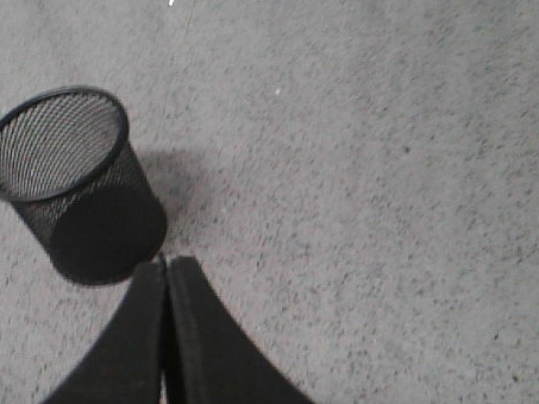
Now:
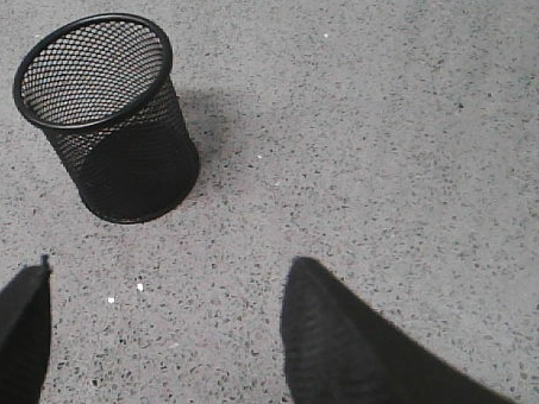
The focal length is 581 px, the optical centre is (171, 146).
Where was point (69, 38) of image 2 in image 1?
[30, 114]
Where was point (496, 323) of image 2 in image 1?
[458, 356]
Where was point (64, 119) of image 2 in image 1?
[30, 191]
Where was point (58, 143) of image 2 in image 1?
[25, 214]
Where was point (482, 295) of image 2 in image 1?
[441, 329]
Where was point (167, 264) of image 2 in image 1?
hidden
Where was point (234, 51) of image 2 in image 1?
[193, 112]
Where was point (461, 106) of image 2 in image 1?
[407, 149]
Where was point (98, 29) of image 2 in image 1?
[60, 101]
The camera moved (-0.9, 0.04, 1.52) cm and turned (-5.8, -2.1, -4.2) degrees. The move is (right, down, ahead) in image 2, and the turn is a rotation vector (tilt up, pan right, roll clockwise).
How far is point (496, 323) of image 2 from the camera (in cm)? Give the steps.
Match in image 1: (458, 356)
Lens distortion: small
Without the rotation = (458, 356) rotated by (5.8, 2.1, 4.2) degrees = (461, 315)
Shift in x = 461 − 496 = -35 px
Pixels from centre = 461 − 171 = 290 px
Depth = (focal length × move right − pixels from centre × move ahead) / shift = (581 × (-0.9) − 290 × 1.52) / (-35) = (-522.9 − 440.8) / (-35) = -963.7 / (-35) = 27.5 cm
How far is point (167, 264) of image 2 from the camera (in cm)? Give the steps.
Match in image 1: hidden, so can't triangulate
Estimated depth ≈ 33.5 cm
